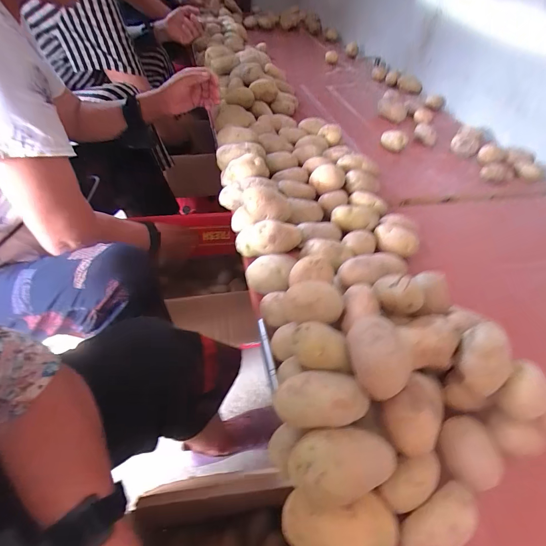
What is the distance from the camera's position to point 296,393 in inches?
10.90

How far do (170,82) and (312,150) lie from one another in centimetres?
32.4

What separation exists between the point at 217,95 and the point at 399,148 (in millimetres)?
460

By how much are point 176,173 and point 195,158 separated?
0.336 feet

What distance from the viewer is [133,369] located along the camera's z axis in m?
0.39

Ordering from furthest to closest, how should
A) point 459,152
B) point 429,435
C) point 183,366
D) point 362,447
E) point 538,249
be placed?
1. point 459,152
2. point 538,249
3. point 183,366
4. point 429,435
5. point 362,447

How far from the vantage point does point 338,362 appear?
1.027 ft

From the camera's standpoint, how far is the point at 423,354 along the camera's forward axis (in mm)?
331

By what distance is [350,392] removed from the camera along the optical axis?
282mm

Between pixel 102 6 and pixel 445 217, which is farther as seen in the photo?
pixel 102 6

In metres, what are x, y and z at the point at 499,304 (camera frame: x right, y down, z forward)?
(0.363, 0.050, 0.512)

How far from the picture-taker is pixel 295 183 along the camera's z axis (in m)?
0.60

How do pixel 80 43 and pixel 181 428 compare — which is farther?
pixel 80 43

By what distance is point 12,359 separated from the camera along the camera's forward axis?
277mm

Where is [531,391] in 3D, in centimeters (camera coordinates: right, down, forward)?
(25.2, 11.6, 31.1)

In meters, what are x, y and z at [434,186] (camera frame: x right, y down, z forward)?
(0.365, -0.195, 0.722)

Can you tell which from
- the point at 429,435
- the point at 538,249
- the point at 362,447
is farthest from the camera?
the point at 538,249

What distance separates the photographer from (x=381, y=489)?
0.957 feet

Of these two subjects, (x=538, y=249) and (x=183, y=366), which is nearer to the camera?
(x=183, y=366)

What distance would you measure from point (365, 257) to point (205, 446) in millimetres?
463

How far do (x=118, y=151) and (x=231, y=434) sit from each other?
637 millimetres

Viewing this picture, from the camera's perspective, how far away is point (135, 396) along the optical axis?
40.4cm

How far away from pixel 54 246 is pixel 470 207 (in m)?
0.78
